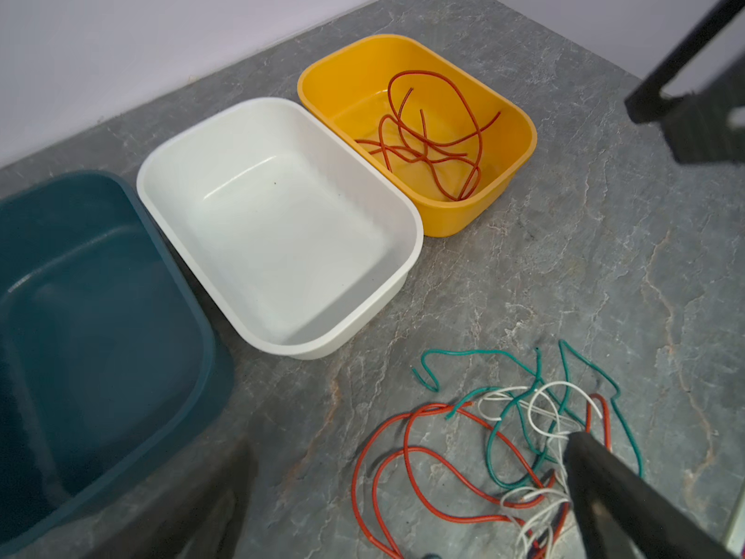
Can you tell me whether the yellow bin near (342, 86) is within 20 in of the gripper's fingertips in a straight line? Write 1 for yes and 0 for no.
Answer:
1
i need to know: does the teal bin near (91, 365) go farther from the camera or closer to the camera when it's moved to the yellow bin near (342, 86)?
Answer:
Farther
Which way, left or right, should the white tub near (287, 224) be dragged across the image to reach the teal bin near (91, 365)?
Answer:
Left
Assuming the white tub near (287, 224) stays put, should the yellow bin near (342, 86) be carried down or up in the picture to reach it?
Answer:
Down
